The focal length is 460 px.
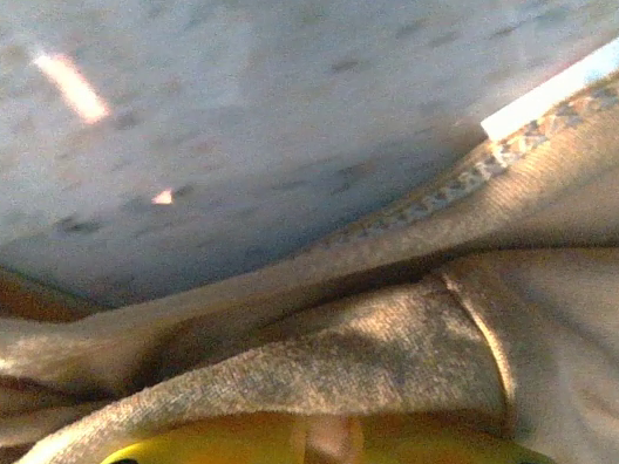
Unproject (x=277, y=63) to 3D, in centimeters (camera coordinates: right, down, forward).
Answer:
(-0.4, -2.3, 6.2)

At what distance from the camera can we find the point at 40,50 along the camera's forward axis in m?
0.063

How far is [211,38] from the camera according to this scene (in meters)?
0.061

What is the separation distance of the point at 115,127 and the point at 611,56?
0.228 feet

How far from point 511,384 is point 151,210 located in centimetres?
6.9

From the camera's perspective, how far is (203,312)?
3.06 inches

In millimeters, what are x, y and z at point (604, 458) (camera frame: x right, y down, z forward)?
(65, 50, 97)

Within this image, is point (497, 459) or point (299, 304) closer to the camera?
point (497, 459)

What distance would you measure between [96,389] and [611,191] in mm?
100

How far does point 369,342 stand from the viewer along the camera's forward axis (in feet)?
0.263

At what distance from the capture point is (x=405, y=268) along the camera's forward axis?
81 mm

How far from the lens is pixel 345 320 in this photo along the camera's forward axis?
0.267ft

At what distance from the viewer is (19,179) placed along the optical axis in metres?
0.071

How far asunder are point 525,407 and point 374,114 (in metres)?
0.060

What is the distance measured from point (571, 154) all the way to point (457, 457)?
0.161 feet

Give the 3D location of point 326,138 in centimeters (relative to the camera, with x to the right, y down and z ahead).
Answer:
(0.3, -1.3, 6.7)

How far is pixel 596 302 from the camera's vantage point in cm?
8.2

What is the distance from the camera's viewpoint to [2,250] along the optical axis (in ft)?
0.253
